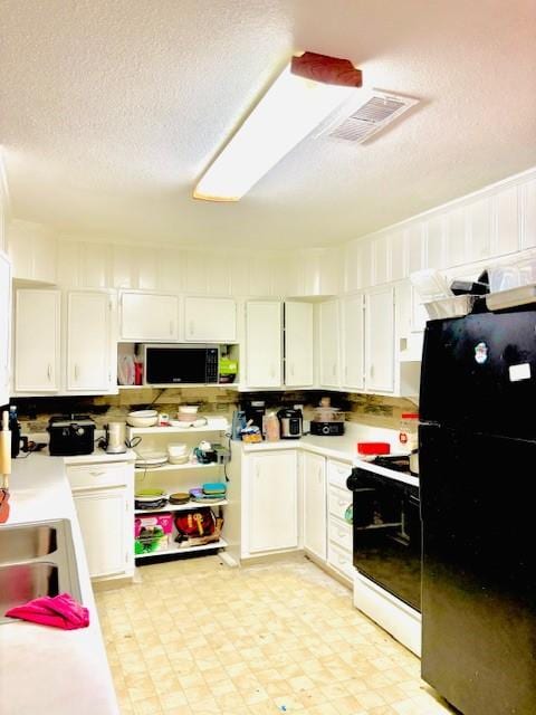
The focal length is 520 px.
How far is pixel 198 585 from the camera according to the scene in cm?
367

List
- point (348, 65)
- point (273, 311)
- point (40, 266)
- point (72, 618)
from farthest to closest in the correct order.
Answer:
1. point (273, 311)
2. point (40, 266)
3. point (348, 65)
4. point (72, 618)

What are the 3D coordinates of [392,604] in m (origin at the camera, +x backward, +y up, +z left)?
(-2.92, -1.39, -0.70)

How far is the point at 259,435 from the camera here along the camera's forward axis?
4172 mm

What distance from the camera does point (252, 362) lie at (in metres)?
4.29

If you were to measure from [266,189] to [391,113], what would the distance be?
0.96 m

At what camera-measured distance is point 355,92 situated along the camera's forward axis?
1.73m

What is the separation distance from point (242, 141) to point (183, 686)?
8.27 feet

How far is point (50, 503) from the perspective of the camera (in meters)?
2.44

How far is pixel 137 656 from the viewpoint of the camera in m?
2.78

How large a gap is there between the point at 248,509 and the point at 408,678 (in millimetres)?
1729

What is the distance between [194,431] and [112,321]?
3.70 ft

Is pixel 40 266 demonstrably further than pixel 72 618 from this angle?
Yes

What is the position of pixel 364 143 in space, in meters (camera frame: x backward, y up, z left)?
(-2.18, 0.90, -0.41)

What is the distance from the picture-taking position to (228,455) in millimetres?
4297

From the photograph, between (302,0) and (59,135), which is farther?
(59,135)

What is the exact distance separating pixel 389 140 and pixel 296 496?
287 cm

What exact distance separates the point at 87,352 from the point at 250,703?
8.15 feet

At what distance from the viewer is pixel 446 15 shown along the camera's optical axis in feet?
4.57

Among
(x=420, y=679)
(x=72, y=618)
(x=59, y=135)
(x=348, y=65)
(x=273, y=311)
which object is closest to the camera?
(x=72, y=618)

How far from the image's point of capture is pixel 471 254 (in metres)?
2.81

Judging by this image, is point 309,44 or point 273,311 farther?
point 273,311

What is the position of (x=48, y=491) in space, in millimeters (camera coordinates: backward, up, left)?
(-2686, -690, 1135)
